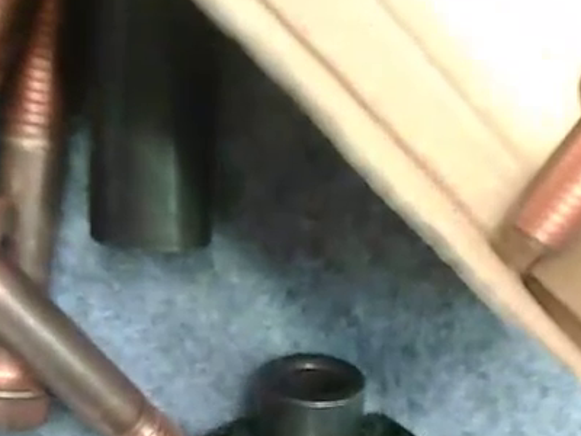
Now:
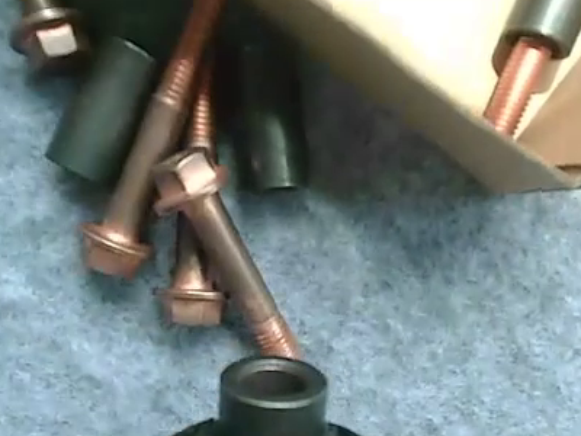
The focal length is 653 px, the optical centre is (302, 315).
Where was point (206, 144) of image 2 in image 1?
[37, 140]
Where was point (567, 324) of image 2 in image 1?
out of view
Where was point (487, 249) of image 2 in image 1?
[486, 375]
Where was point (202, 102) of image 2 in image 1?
[35, 63]
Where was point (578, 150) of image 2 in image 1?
out of view
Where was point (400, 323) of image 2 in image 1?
out of view
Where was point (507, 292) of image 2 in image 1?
out of view
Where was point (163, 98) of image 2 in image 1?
out of view
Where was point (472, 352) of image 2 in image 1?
out of view
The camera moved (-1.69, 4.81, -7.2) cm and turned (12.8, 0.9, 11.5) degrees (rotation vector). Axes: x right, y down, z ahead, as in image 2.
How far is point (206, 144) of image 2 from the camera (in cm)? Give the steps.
In image 1: (37, 140)
Lens distortion: small
With the camera's turn undone = (37, 140) rotated by (-12.8, -0.9, -11.5) degrees = (17, 344)
Shift in y = 344 - 144 = 200 px
Pixels from centre = 344 - 315 = 29 px
Depth = (focal length * move down - pixels from centre * move ahead) / shift = (653 * 4.81 - 29 * (-7.2)) / 200 = (3140.93 - (-208.8)) / 200 = 3349.73 / 200 = 16.7 cm
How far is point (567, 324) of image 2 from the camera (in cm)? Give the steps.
In image 1: out of view, so can't triangulate
Estimated depth ~ 18.9 cm
